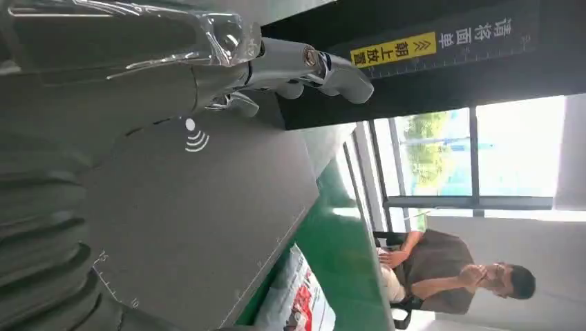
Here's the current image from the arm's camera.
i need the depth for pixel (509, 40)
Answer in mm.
294 millimeters
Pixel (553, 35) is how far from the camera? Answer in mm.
279 millimeters
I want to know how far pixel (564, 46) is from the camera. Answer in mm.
279 millimeters
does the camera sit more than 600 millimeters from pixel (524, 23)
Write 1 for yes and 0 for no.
0
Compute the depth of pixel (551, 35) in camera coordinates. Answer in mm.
280 millimeters
